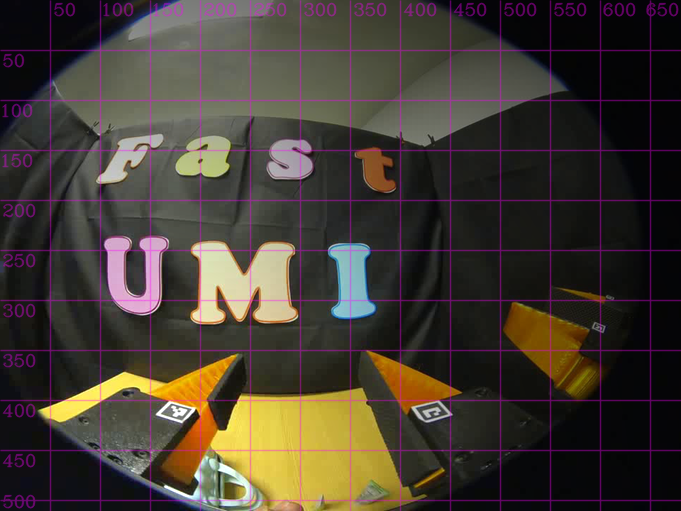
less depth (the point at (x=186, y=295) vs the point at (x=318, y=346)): The point at (x=186, y=295).
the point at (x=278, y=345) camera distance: 64 cm.
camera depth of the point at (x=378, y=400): 10 cm.
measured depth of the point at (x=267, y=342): 63 cm.
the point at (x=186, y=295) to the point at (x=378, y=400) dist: 67 cm.
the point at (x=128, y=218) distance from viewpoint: 52 cm.
